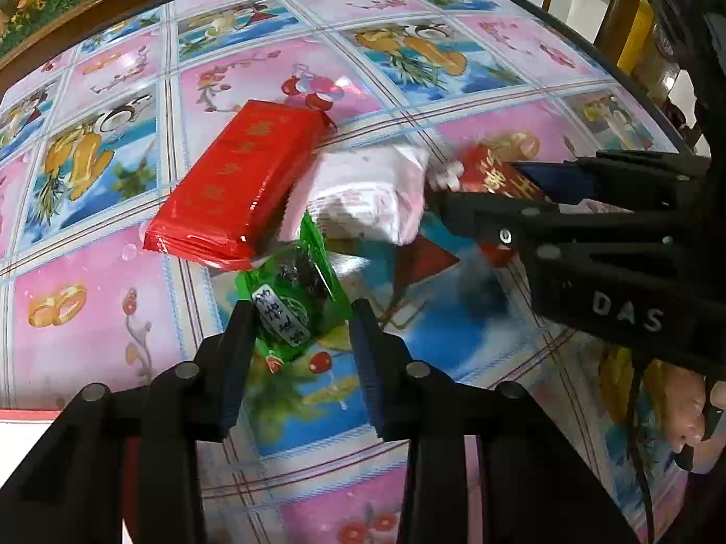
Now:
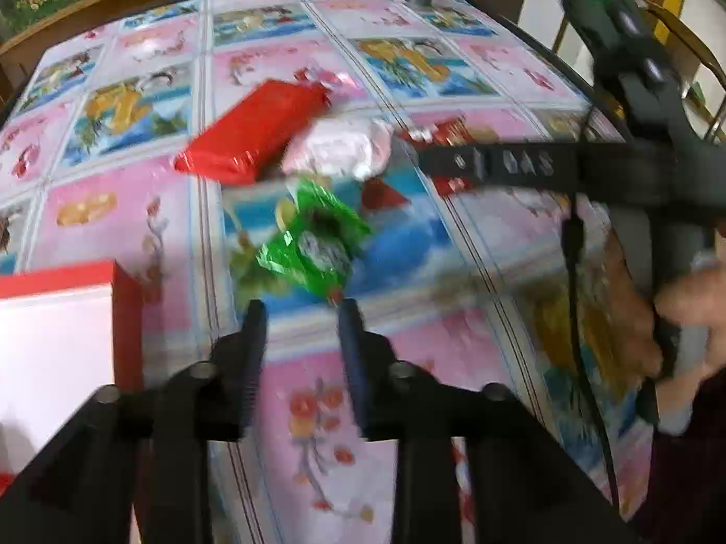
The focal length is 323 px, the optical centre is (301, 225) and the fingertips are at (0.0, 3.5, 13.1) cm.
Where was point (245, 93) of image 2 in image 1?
[222, 125]
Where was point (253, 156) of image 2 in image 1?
[243, 226]
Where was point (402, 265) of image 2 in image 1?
[458, 353]
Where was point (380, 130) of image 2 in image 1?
[407, 171]
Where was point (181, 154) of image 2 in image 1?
[152, 225]
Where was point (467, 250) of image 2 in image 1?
[529, 314]
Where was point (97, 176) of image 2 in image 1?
[61, 259]
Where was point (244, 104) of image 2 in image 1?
[222, 144]
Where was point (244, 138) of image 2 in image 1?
[228, 198]
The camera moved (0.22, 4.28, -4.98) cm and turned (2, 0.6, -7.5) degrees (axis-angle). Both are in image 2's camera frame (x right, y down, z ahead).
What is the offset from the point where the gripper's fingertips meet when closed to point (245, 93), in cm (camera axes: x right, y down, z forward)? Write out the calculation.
Match in image 1: (222, 125)
Lens distortion: too large to triangulate
Depth ≈ 25.0 cm
Right of the camera ≈ -4.6 cm
Down from the camera ≈ -11.0 cm
Offset = (right, down, depth) - fingertips = (-4.6, -11.0, 25.0) - (0.0, 3.5, 13.1) = (-4.6, -14.5, 11.9) cm
Between the fingers? no
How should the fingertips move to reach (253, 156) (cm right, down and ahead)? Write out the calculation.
Match in image 1: (243, 226)
Lens distortion: small
Corrected for the turn = (243, 226) rotated by (-2, -0.6, 7.5) degrees = (239, 229)
Disparity in y = 229 - 156 = 73 px
Pixels from centre = 229 - 225 = 4 px
Depth = (focal length × move down - pixels from centre × move ahead) / disparity = (323 × 4.28 - 4 × (-4.98)) / 73 = (1382.44 - (-19.92)) / 73 = 1402.36 / 73 = 19.2 cm
Right of the camera = (x - centre x) × depth / focal length = (253 - 301) × 19.2 / 323 = -2.9 cm
Down from the camera = (y - centre y) × depth / focal length = (156 - 225) × 19.2 / 323 = -4.1 cm
Offset = (right, down, depth) - fingertips = (-2.9, -4.1, 19.2) - (0.0, 3.5, 13.1) = (-2.9, -7.6, 6.1) cm
Between the fingers? no
